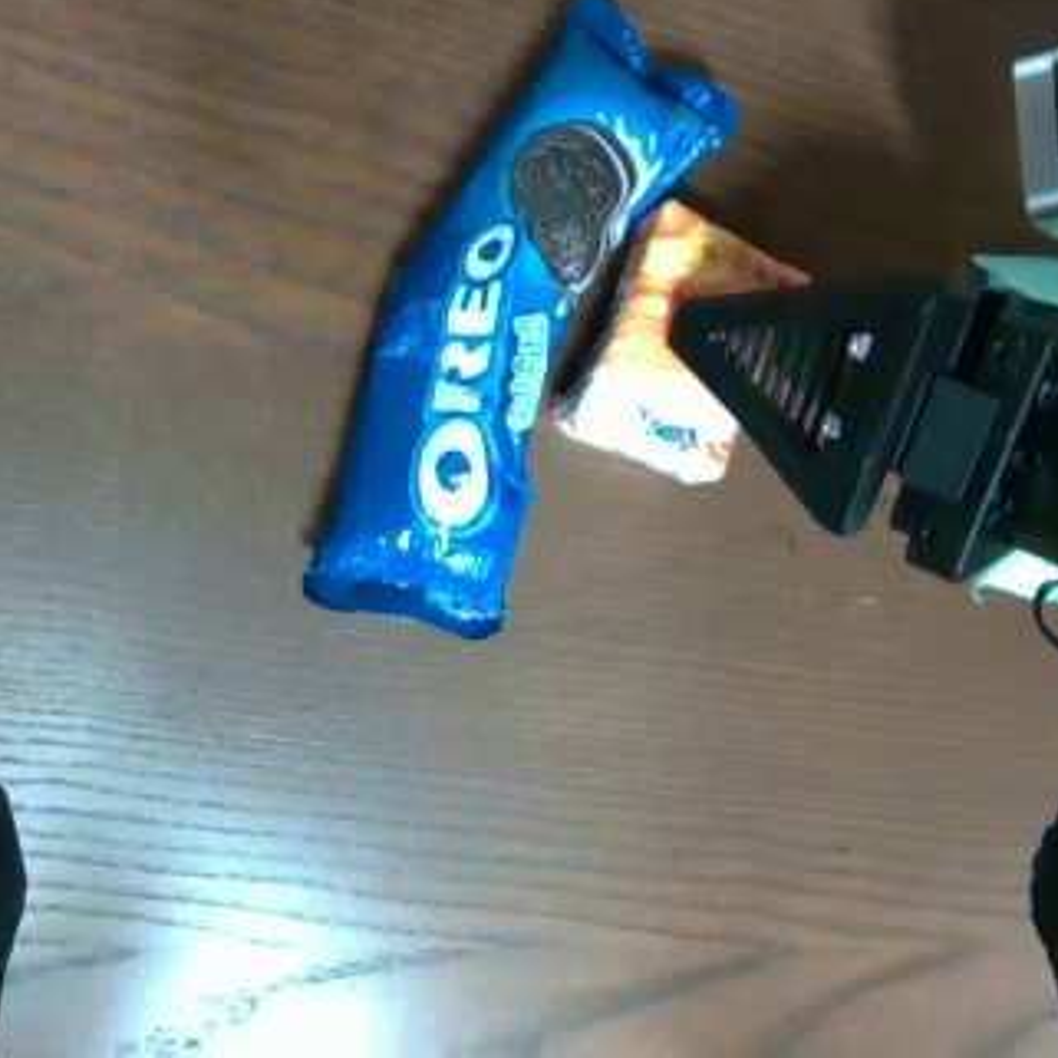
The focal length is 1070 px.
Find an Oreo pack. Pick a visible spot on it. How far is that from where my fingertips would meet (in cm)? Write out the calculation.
Where the fingertips would meet: at (512, 846), depth ≈ 9.5 cm
Oreo pack: at (466, 416), depth ≈ 29.8 cm
Ahead = object depth - fingertip depth = 29.8 - 9.5 = 20.3 cm
Right of the fingertips ≈ -1.5 cm
Down from the fingertips ≈ -4.8 cm
Distance = sqrt(ahead^2 + right^2 + down^2) = sqrt(20.3^2 + (-1.5)^2 + (-4.8)^2) = 20.9 cm
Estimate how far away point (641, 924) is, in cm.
36.3
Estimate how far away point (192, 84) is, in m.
0.301
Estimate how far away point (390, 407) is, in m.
0.305
